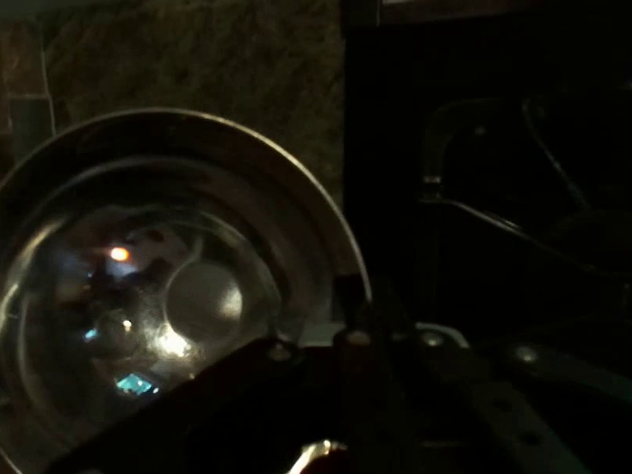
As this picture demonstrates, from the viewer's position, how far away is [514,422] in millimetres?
95

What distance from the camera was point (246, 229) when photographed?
208 mm

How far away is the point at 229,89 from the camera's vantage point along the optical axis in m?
0.46

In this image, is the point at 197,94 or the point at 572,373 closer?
the point at 572,373

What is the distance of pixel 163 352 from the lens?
0.21m

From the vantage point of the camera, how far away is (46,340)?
198 mm

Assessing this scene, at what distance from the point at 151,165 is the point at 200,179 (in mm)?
18

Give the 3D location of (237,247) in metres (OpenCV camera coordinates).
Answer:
(-0.030, 0.004, 0.211)

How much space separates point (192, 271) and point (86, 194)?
0.158 ft

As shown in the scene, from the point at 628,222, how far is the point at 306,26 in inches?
9.79

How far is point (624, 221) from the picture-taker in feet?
1.13

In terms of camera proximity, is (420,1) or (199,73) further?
(199,73)

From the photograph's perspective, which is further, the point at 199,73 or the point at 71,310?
the point at 199,73

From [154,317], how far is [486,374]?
139 mm

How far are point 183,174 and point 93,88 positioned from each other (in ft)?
1.18

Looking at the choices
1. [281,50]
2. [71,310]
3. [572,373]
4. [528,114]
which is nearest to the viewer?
[572,373]

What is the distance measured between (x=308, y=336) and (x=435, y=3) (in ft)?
0.89

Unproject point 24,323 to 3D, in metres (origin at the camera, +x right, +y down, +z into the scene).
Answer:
(-0.105, 0.031, 0.195)

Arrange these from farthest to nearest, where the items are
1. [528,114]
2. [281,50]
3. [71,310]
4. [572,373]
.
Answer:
[281,50] → [528,114] → [71,310] → [572,373]

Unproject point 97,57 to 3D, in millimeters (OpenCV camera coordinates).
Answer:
(-195, -161, 496)

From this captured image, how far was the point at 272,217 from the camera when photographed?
203 millimetres

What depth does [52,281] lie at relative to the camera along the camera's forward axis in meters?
0.20

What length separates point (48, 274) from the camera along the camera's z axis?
0.662ft
